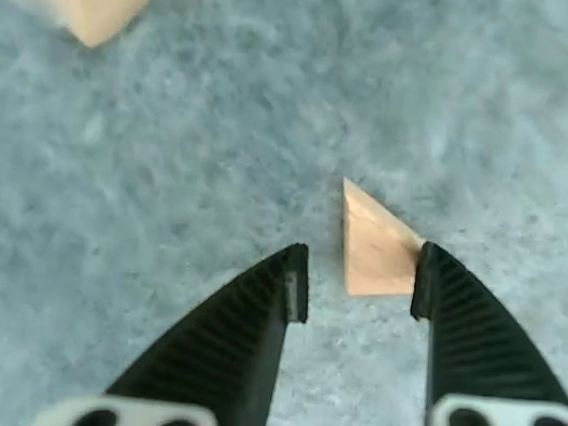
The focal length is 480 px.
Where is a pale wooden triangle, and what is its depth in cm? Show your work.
Pixel: (373, 249)
Endpoints: (343, 237), (420, 237)
Size in pixels = 420 - 343 = 77 px
Actual size ≈ 2.2 cm
Depth = focal length · actual size / size in pixels = 480 · 2.2 / 77 = 13.7 cm
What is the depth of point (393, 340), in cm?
16.1
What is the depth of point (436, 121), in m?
0.12
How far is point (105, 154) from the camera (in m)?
0.14
